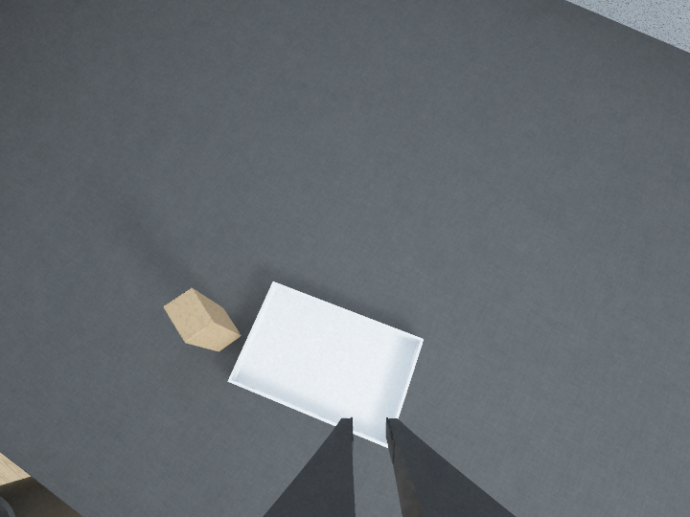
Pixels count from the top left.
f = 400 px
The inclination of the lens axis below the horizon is 73 deg.
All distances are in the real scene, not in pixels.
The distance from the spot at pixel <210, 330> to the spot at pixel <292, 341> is 11.7 cm.
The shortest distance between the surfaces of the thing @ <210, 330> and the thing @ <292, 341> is 1.3 cm.
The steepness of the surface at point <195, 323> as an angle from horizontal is 0 deg.
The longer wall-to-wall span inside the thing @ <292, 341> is 18.8 cm.
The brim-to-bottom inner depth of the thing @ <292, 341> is 1.9 cm.
